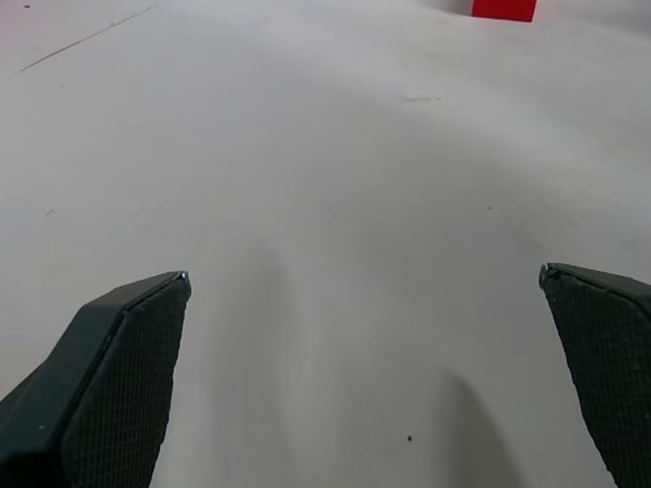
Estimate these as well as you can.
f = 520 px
Q: Please compare the spot at 343,268 and the spot at 456,394 and say which is nearer to the camera.
A. the spot at 456,394
B. the spot at 343,268
A: A
Q: Please compare the spot at 150,409 and the spot at 410,65 and say which is nearer to the camera.
A. the spot at 150,409
B. the spot at 410,65
A: A
Q: What is the true 3D distance from the spot at 343,268 to the spot at 141,305?
A. 18.6 cm
B. 8.7 cm
C. 4.1 cm
A: B
Q: What's the distance to the spot at 56,353 from the camera position?
A. 21.6 cm
B. 11.9 cm
C. 6.6 cm
A: C
Q: Please estimate how far the spot at 456,394 lies from the spot at 115,470.
A. 8.7 cm
B. 5.5 cm
C. 3.4 cm
D. 13.7 cm
A: A
Q: Could you work out the distance between the spot at 410,65 and the spot at 56,353?
A. 21.3 cm
B. 14.0 cm
A: A
